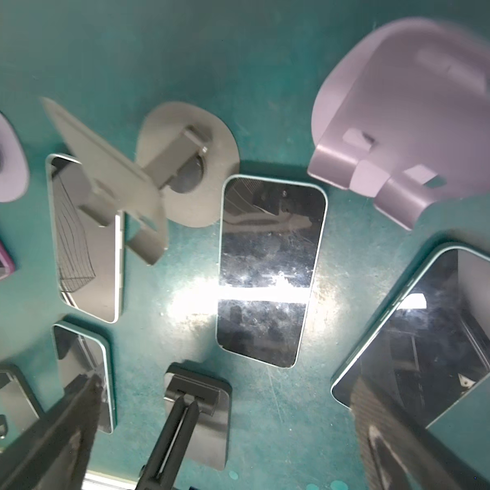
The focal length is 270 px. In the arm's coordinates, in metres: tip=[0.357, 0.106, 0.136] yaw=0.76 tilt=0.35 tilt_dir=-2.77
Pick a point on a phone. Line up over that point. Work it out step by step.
Phone: at (273, 213)
Going straight down, the gripper lands at: (276, 253)
Gap right in the image ≈ -0.005 m
Gap up in the image ≈ 0.030 m
Image right, in the arm's axes = (cos(yaw), sin(yaw)) = (cos(0.76), sin(0.76)) = (0.725, 0.689)
Image up, in the arm's axes = (-sin(yaw), cos(yaw)) = (-0.689, 0.725)
Move = gap right · image right + gap up · image up = -0.005 · (0.725, 0.689) + 0.030 · (-0.689, 0.725) = (-0.024, 0.018) m
Goal = tip + move = (0.357, 0.106) + (-0.024, 0.018) = (0.333, 0.124) m
Distance to move = √((-0.024)² + 0.018²) = 0.030 m
Lined up already (within 0.02 m)? 0.030 ≥ 0.02, so no
